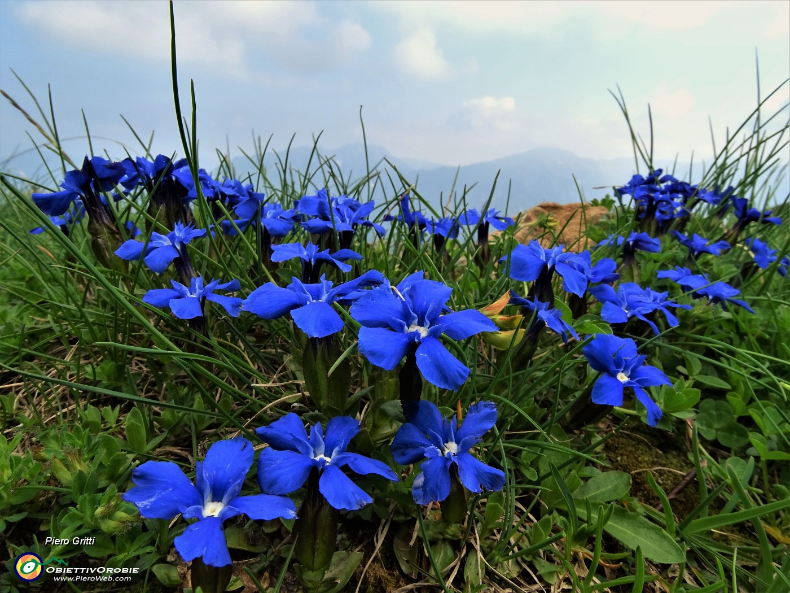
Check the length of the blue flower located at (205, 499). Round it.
Approximately 2cm.
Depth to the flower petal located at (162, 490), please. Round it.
7cm, roughly.
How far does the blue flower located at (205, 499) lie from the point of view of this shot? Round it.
7cm from the camera.
